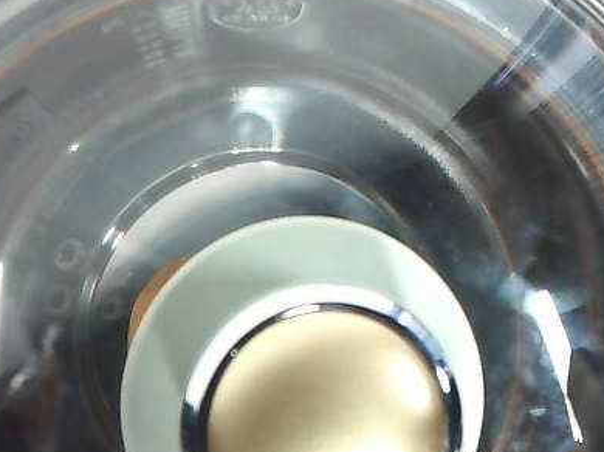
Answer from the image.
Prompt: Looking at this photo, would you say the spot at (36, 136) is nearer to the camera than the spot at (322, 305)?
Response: No.

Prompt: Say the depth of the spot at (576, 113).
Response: 189 mm.

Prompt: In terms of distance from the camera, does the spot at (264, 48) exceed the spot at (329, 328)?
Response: Yes.

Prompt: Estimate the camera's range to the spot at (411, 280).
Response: 134 mm.

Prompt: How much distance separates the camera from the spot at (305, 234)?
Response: 132 mm.

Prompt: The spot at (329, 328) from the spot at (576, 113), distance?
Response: 114 mm.

